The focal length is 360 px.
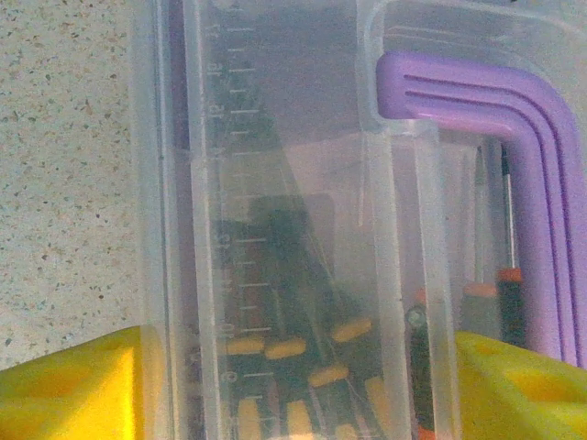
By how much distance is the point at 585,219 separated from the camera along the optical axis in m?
0.097

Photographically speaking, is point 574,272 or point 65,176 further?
point 65,176

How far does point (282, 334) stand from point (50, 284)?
0.555 feet

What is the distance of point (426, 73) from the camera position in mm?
96

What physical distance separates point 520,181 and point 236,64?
85mm

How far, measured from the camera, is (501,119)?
9.7 cm

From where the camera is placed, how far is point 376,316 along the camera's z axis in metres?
0.093

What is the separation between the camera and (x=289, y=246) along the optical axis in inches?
3.75

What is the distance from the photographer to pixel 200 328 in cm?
9.0

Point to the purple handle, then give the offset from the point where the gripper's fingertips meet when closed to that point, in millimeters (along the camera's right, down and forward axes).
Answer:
[540, 184], offset (67, -44, 5)

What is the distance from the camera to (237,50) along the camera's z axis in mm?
97

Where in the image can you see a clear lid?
(293,184)

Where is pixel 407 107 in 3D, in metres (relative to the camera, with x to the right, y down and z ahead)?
(0.031, -0.030, 0.097)

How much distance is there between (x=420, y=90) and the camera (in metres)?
0.096

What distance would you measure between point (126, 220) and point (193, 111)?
13.1 centimetres

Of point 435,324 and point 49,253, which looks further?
point 49,253

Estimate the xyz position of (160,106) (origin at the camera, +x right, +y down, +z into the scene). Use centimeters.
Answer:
(-3.5, -3.0, 9.4)

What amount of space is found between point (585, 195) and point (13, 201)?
0.258 m

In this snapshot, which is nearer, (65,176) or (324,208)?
(324,208)
